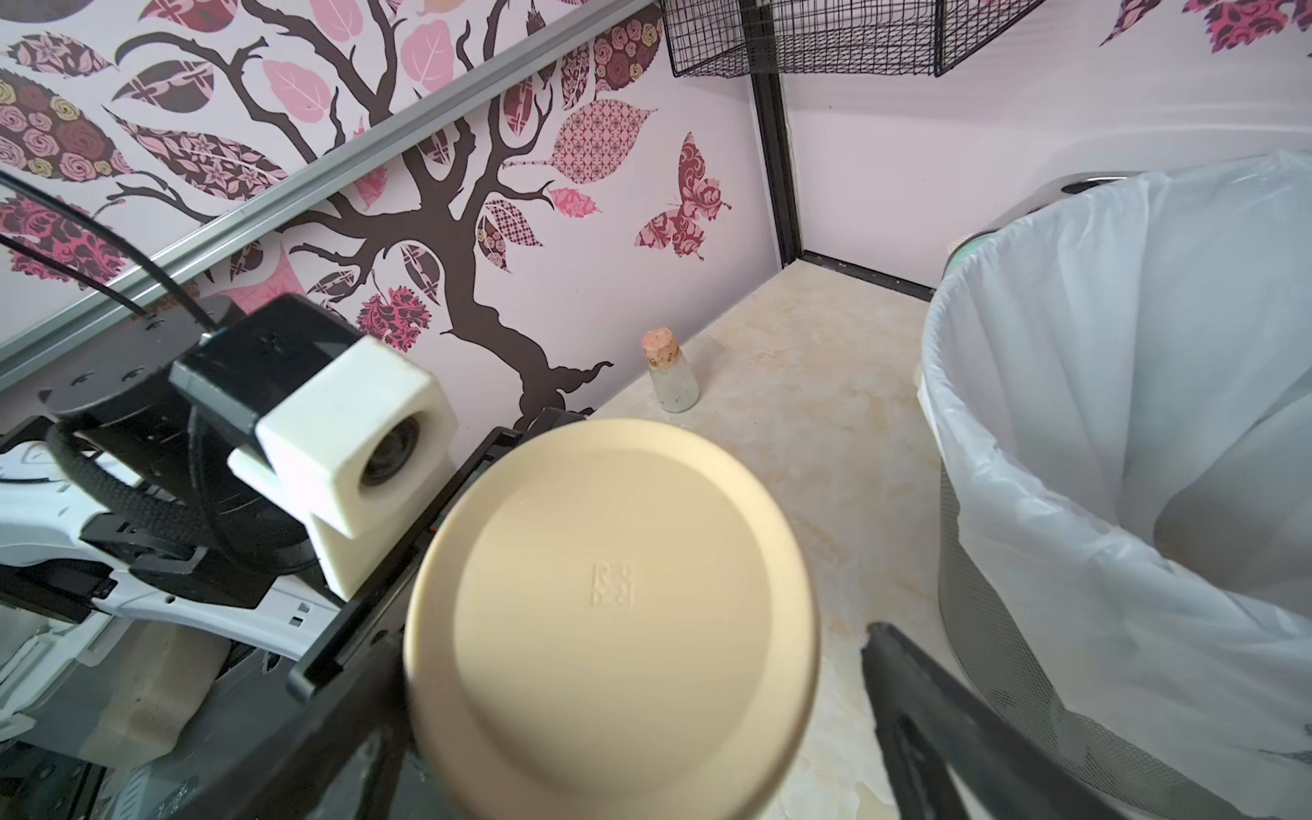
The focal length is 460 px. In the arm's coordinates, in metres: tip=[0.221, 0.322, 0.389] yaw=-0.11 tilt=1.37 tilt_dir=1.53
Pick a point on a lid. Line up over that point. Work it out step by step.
Lid: pixel (610, 603)
Where the gripper would land: (642, 656)
Gap right in the picture ~ -0.004 m
Gap up in the picture ~ 0.006 m
Picture right, in the arm's axes = (cos(yaw), sin(yaw)) = (cos(-0.11), sin(-0.11)) = (0.994, -0.110)
Picture up, in the arm's axes = (-sin(yaw), cos(yaw)) = (0.110, 0.994)
Move = gap right * picture right + gap up * picture up = -0.004 * (0.994, -0.110) + 0.006 * (0.110, 0.994) = (-0.003, 0.006) m
Target = tip + move = (0.221, 0.322) + (-0.003, 0.006) = (0.218, 0.328) m
Distance to move = sqrt((-0.003)**2 + 0.006**2) = 0.007 m
Lined up before the move (within 0.02 m)? 0.007 < 0.02, so yes
